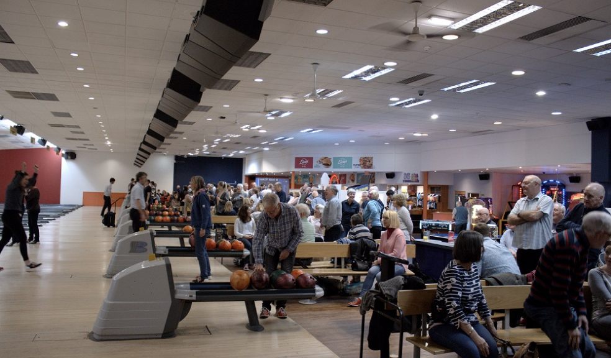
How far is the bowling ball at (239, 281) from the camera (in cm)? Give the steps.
Edges: (229, 280), (250, 280)
Real size ≈ 19.8 cm
Apparent size = 250 - 229 = 21 px
Focal length ≈ 520 px
Depth = focal length * real size / apparent size = 520 * 19.8 / 21 = 490.3 cm
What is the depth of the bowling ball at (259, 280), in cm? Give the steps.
Edges: (250, 280), (269, 280)
Real size ≈ 18.8 cm
Apparent size = 269 - 250 = 19 px
Depth = focal length * real size / apparent size = 520 * 18.8 / 19 = 514.5 cm
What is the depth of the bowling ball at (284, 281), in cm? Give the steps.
Edges: (275, 280), (295, 280)
Real size ≈ 20.3 cm
Apparent size = 295 - 275 = 20 px
Depth = focal length * real size / apparent size = 520 * 20.3 / 20 = 527.8 cm
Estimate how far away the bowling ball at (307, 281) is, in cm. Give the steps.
Edges: (296, 281), (316, 281)
Real size ≈ 20.3 cm
Apparent size = 316 - 296 = 20 px
Depth = focal length * real size / apparent size = 520 * 20.3 / 20 = 527.8 cm
